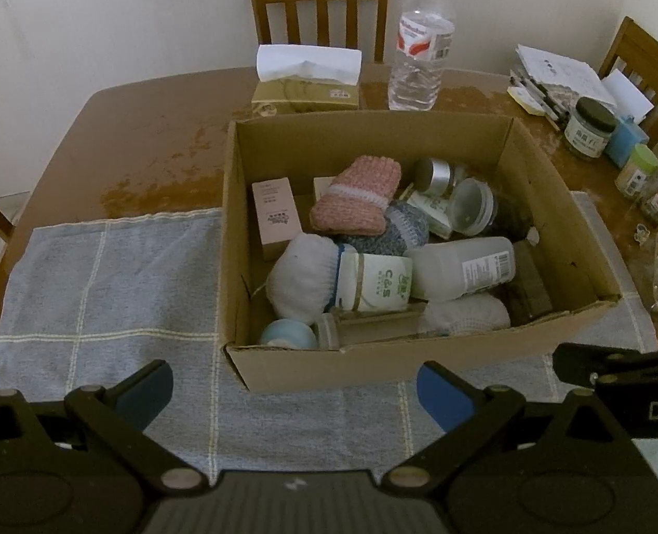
Give me the range from the camera to pixel column 318, row 304. Round it.
=> Looks like 31 centimetres.
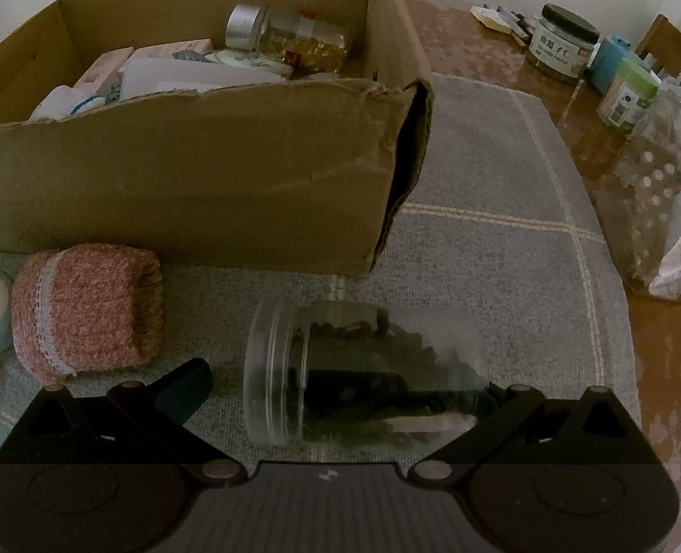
Give me the range from the camera to pixel column 265, row 400. Round it.
=> Looks like 10 centimetres.
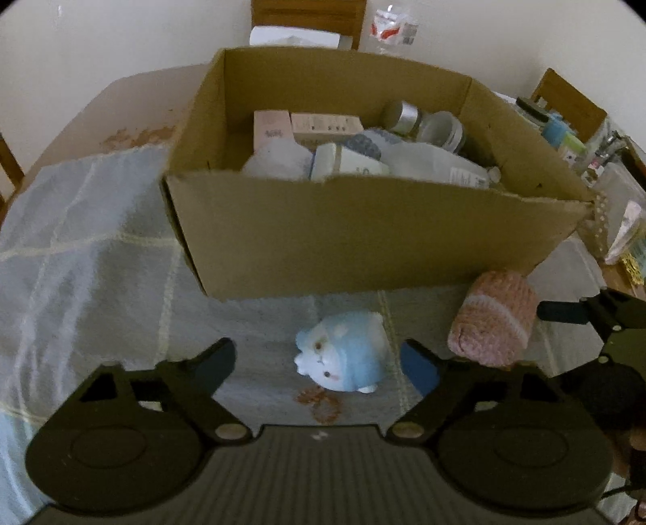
Give me the range from the camera to pixel column 260, row 241. Round it.
=> Looks like 14 centimetres.
